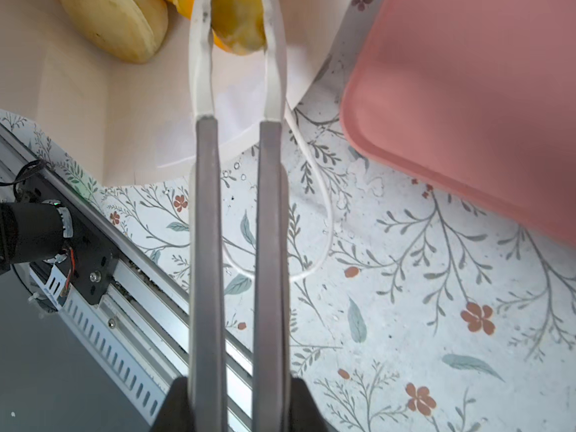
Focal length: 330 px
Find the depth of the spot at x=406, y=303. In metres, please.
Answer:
0.240 metres
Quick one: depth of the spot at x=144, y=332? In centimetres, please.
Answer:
32.6 centimetres
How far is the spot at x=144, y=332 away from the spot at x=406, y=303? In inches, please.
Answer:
9.8 inches
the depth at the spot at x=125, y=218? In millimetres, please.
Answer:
336 millimetres
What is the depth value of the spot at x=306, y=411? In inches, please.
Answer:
2.9 inches
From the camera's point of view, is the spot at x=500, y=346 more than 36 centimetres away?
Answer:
no
